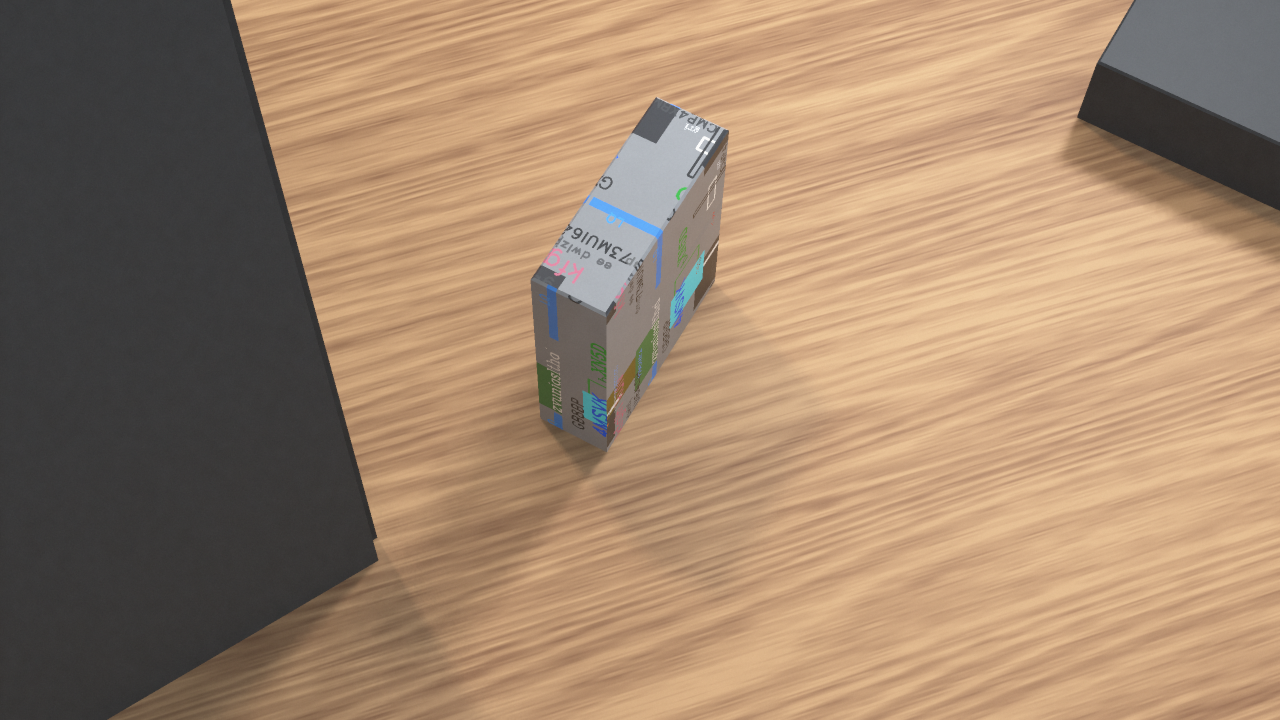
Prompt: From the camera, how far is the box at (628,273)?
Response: About 53.3 cm.

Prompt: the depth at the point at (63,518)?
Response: About 45.7 cm.

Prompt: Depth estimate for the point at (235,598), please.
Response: About 54.7 cm.

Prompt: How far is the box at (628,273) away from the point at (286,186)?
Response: About 17.0 cm.

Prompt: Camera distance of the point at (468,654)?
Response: About 57.0 cm.

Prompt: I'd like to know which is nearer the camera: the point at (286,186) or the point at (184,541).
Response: The point at (184,541).

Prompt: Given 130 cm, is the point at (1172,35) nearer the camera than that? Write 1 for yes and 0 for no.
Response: 1

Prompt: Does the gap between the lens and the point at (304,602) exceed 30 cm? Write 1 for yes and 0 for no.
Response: 1

